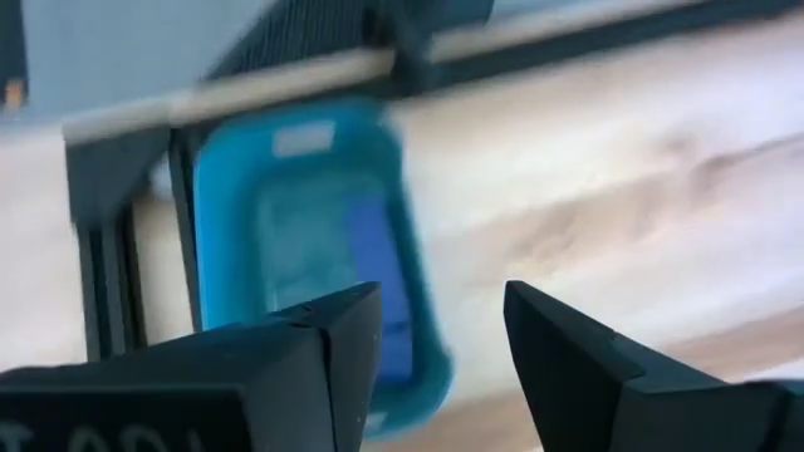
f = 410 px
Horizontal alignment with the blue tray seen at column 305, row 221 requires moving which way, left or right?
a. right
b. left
b
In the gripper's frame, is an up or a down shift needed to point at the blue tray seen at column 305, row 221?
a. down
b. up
a
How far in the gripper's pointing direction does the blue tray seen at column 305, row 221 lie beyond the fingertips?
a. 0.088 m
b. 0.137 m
b
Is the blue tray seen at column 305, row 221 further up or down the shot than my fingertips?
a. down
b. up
b
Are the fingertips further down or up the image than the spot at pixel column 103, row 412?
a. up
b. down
a
